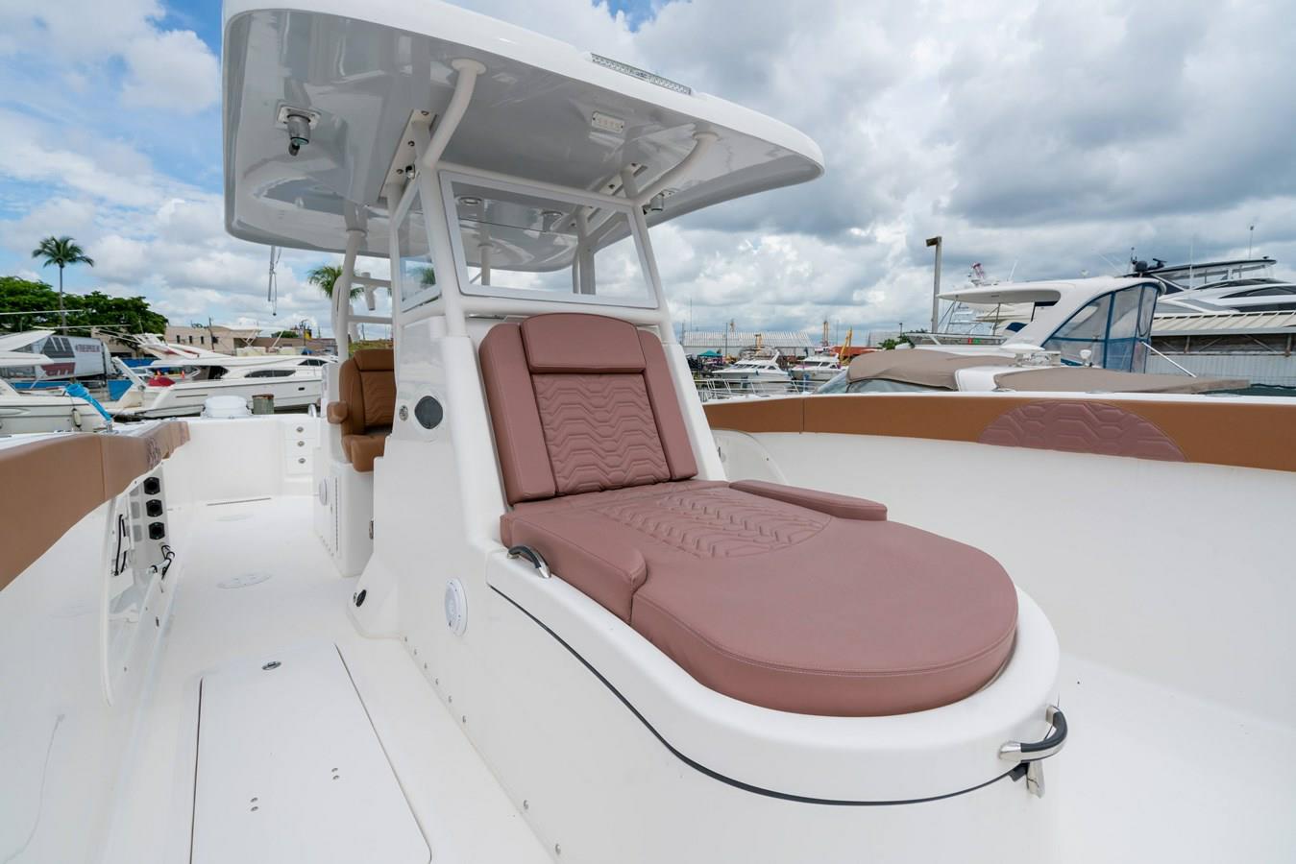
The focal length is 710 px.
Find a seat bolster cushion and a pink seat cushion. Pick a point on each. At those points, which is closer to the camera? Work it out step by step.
Seat bolster cushion: pixel (515, 416), depth ≈ 221.8 cm
Pink seat cushion: pixel (728, 541), depth ≈ 171.1 cm
Comparison: 171.1 < 221.8
Closer: pink seat cushion
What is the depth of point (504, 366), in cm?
227.5
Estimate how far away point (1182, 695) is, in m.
2.18
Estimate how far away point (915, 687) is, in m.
1.25
